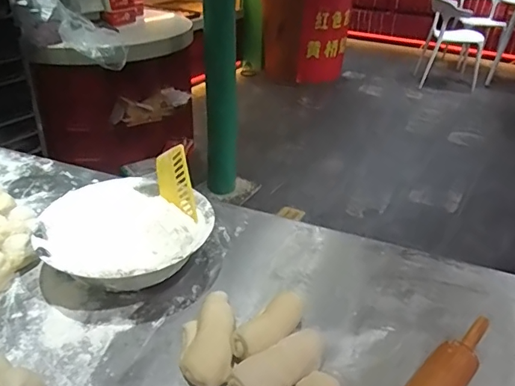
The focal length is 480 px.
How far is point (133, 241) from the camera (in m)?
0.75
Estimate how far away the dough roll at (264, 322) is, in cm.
67.2
